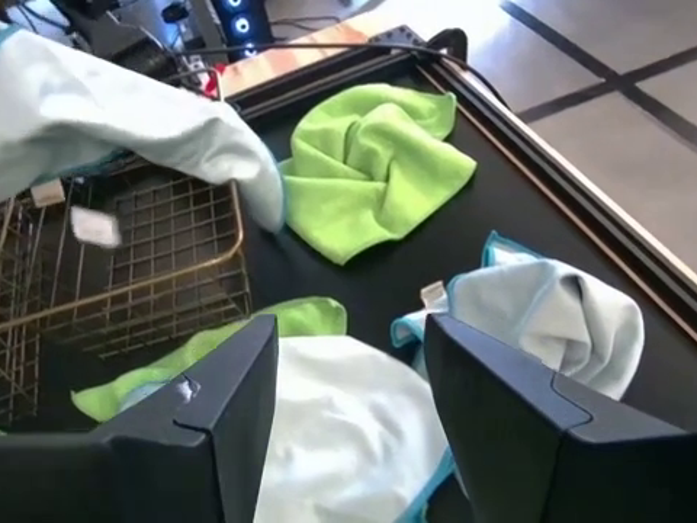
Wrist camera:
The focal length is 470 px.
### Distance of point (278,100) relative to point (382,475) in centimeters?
50.7 centimetres

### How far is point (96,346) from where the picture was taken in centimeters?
47.3 centimetres

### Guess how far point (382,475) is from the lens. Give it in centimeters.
33.6 centimetres

